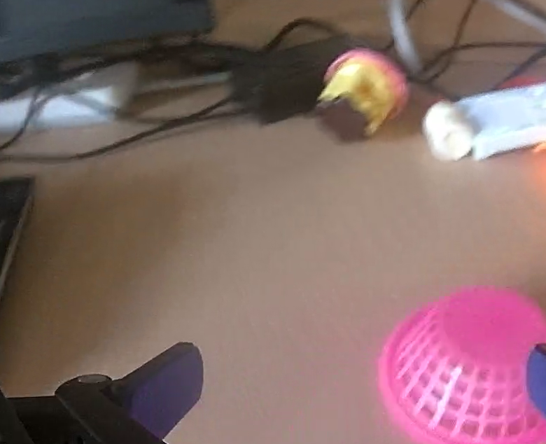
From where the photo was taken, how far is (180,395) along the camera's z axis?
0.120 meters

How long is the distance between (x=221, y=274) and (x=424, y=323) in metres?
0.105

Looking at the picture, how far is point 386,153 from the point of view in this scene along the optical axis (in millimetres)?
320

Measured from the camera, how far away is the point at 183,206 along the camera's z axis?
0.962 feet

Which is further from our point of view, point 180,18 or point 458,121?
point 458,121

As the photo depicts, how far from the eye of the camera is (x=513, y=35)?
0.401 m

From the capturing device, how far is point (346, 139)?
329mm

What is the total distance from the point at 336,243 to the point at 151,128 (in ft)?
0.579

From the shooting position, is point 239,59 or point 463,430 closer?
point 463,430

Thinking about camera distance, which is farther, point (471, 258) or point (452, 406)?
point (471, 258)

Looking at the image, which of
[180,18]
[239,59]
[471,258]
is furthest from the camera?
[239,59]

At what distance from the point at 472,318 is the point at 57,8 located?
0.872 feet

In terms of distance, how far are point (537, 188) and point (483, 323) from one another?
5.84 inches

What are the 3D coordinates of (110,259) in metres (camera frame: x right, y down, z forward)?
(-0.086, 0.019, 0.265)

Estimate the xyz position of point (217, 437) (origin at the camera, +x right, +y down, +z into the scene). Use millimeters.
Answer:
(-23, 80, 184)

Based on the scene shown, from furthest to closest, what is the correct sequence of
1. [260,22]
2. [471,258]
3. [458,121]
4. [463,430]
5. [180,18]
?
[260,22], [458,121], [180,18], [471,258], [463,430]

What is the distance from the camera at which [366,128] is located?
12.45 inches

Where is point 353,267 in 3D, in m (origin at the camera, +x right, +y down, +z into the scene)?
(0.038, 0.022, 0.246)

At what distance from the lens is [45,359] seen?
0.217 metres

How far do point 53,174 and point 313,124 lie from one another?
0.181 m

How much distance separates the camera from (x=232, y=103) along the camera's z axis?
0.370m

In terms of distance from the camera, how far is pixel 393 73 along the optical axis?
313mm

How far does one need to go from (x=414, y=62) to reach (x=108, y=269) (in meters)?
0.234
